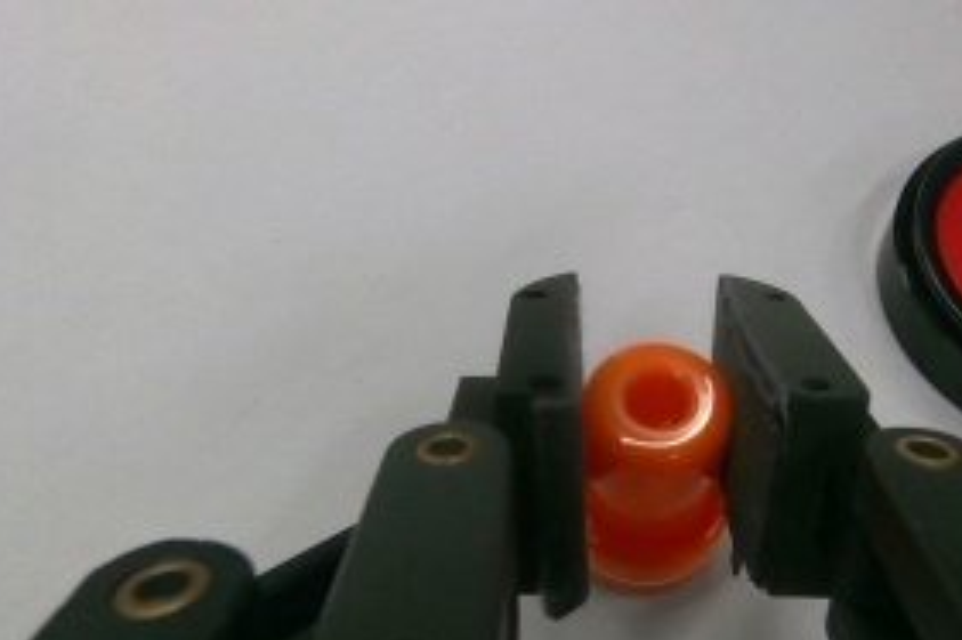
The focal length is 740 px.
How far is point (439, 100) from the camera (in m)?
0.163
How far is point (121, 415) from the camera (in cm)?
12.5
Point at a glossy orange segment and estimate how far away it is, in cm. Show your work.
Pixel: (659, 402)
Edge pixels: (659, 343), (659, 590)
Size in pixels = 590 - 343 = 247 px
Actual size ≈ 3.4 cm
Depth = focal length × actual size / size in pixels = 740 × 3.4 / 247 = 10.2 cm
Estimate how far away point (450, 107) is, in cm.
16.1
